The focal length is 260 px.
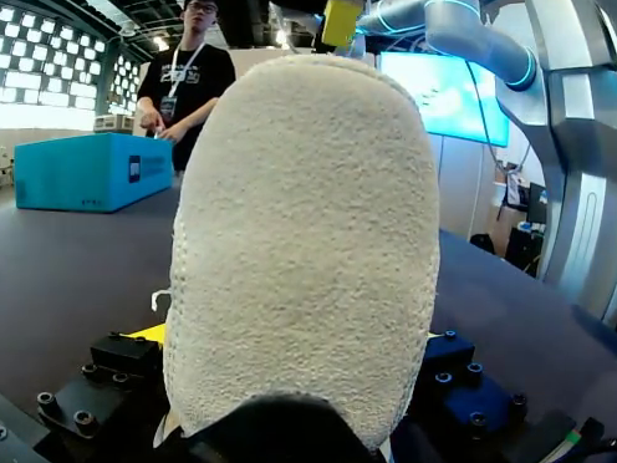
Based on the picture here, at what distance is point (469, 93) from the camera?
143.9cm

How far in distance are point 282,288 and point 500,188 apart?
3294 mm

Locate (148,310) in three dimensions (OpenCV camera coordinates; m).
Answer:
(-0.110, 0.057, 0.154)

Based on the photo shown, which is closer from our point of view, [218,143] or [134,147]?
[218,143]

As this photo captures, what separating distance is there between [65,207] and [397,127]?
0.548 m

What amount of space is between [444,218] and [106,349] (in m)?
2.856

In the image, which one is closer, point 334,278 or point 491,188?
point 334,278

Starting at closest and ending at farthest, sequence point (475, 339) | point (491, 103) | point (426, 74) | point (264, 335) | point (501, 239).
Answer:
point (264, 335) < point (475, 339) < point (491, 103) < point (426, 74) < point (501, 239)

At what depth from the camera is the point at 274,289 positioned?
0.047 meters

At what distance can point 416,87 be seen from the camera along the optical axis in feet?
5.491

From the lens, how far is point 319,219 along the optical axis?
49mm

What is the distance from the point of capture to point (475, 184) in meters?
2.362

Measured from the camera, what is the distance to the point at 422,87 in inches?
64.88

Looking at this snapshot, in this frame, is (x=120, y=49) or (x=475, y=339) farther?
(x=120, y=49)

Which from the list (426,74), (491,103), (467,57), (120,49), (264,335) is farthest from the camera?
(120,49)

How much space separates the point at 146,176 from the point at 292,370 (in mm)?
605

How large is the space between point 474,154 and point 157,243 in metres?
2.890

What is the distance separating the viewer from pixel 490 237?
7.898 ft

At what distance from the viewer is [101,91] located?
154.57 inches

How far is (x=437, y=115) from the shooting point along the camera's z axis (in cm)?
164.0

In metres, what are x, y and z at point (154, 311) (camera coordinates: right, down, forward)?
(-0.105, 0.057, 0.154)

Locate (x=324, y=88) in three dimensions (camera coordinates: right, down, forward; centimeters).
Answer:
(0.4, -3.1, 5.1)

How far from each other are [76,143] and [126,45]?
6975 millimetres
